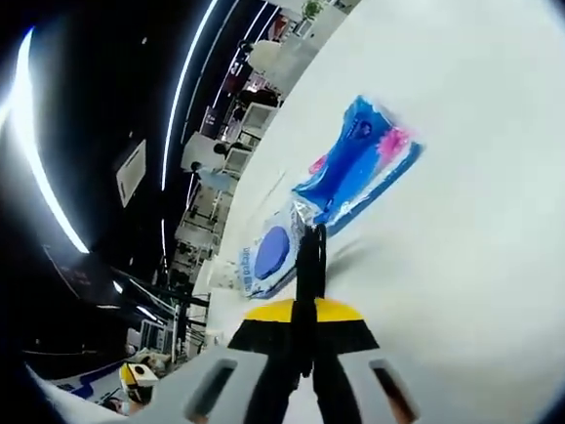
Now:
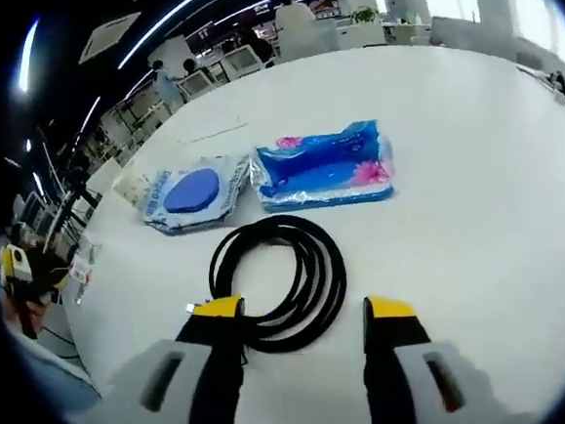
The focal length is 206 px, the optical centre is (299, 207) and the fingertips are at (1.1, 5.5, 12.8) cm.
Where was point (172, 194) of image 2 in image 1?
[257, 264]
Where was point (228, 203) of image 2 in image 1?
[295, 248]
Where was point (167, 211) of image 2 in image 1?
[259, 279]
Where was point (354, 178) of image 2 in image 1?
[381, 158]
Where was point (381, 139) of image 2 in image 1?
[377, 108]
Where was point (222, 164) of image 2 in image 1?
[282, 217]
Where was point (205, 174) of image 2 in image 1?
[274, 232]
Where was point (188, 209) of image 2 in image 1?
[273, 269]
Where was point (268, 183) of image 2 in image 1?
[319, 211]
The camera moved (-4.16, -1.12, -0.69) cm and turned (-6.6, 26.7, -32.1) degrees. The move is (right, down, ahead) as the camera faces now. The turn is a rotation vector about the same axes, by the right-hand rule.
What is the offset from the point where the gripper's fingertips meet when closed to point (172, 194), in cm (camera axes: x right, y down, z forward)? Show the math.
Same point in image 1: (257, 264)
Lens distortion: too large to triangulate
Depth by eye ≈ 27.0 cm
Right of the camera ≈ -19.3 cm
Down from the camera ≈ -1.9 cm
Offset = (right, down, depth) − fingertips = (-19.3, -1.9, 27.0) − (1.1, 5.5, 12.8) = (-20.4, -7.4, 14.2) cm
Would closing now pinch that exact spot? no
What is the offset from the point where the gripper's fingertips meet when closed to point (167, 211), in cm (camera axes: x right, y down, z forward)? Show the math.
Same point in image 1: (259, 279)
Lens distortion: too large to triangulate
Depth by eye ≈ 25.8 cm
Right of the camera ≈ -19.4 cm
Down from the camera ≈ 0.6 cm
Offset = (right, down, depth) − fingertips = (-19.4, 0.6, 25.8) − (1.1, 5.5, 12.8) = (-20.5, -4.9, 13.0) cm
Would closing now pinch that exact spot? no
